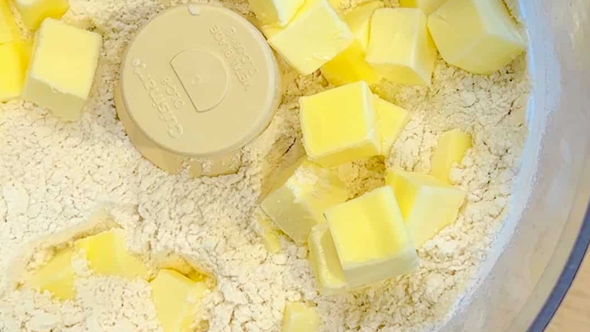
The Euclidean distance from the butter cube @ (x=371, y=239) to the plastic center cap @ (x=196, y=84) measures 6.4 cm.
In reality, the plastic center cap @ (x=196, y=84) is 4.6 cm wide.
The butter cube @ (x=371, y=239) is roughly 2.2 cm across.
